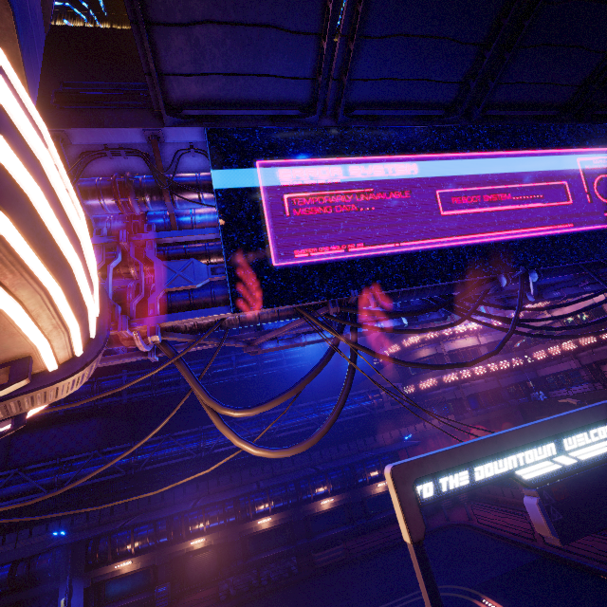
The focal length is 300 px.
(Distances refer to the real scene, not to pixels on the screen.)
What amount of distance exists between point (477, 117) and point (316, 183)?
18.2ft

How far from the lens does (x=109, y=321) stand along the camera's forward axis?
7.29 ft

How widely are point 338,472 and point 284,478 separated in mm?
6443

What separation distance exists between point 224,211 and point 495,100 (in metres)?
8.67

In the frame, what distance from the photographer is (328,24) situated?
20.4 feet

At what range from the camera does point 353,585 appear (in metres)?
17.3

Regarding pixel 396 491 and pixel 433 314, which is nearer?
pixel 396 491

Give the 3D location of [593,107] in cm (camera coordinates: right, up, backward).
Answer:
(915, 619, -959)

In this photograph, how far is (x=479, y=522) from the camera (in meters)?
20.7

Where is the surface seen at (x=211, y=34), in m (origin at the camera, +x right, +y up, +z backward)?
(-1.85, 5.44, -6.14)

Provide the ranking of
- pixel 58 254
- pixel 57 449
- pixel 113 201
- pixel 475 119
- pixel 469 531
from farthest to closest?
1. pixel 57 449
2. pixel 469 531
3. pixel 475 119
4. pixel 113 201
5. pixel 58 254

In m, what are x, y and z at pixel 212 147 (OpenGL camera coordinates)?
(-2.08, 3.58, -6.96)

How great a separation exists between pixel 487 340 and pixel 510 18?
33.0 m

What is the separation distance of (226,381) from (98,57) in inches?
2402

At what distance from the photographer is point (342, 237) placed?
734cm

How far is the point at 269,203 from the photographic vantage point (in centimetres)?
707

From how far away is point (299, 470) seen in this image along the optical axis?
23938 mm

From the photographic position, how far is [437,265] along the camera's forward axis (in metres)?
7.80

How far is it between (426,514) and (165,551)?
2012cm

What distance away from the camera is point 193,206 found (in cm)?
820

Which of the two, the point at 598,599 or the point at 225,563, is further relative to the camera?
the point at 225,563

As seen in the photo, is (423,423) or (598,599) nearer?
(598,599)

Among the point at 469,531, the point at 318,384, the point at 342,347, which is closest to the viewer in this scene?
the point at 469,531
